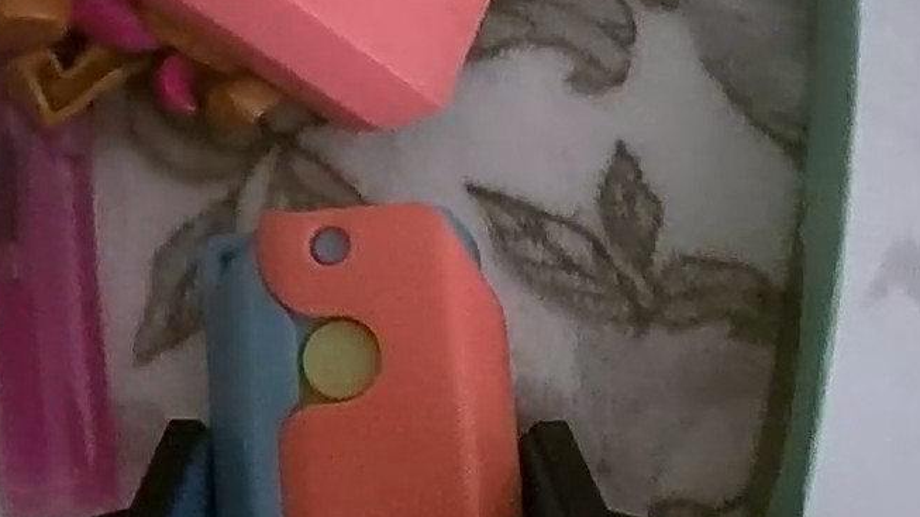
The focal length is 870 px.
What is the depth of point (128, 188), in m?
0.139
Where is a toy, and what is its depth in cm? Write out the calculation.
Pixel: (361, 396)
Opposite edges: (217, 477), (516, 455)
Span in pixels = √((516 - 217)² + (477 - 455)²) = 300 px
True span ≈ 3.9 cm
Depth = focal length × true span / span in pixels = 870 × 3.9 / 300 = 11.3 cm
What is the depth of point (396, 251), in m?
0.114
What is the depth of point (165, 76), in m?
0.130
